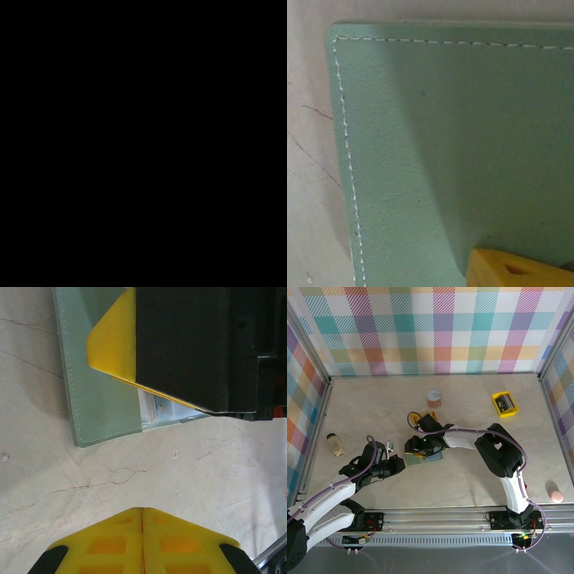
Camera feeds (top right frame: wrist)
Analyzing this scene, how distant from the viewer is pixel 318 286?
15.4cm

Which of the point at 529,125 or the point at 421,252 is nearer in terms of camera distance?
the point at 529,125

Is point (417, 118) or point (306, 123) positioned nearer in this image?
point (417, 118)

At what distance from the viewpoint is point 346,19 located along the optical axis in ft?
0.328

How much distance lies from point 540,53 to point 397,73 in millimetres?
30

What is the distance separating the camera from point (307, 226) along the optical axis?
0.144 metres

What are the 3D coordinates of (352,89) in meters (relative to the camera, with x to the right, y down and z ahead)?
(-0.019, -0.013, 0.098)

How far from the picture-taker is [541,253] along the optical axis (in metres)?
0.089

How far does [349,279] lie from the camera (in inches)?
5.47

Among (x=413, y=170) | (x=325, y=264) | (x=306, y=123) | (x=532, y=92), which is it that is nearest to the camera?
(x=532, y=92)

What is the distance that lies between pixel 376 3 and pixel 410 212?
0.050m

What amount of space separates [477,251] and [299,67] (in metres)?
0.071

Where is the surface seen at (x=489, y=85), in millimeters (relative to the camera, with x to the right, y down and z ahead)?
(11, -11, 80)

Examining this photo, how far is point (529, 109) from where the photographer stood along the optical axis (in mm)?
78

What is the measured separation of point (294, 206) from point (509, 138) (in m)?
0.092

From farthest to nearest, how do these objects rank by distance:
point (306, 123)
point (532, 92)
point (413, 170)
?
1. point (306, 123)
2. point (413, 170)
3. point (532, 92)

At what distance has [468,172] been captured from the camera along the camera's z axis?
9.0 cm

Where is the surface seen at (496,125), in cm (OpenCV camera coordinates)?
(1.2, -0.4, 8.2)

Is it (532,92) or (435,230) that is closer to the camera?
(532,92)

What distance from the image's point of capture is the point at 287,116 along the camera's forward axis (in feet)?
0.424

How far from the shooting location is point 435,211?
9.9cm

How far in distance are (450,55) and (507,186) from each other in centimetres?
2.8
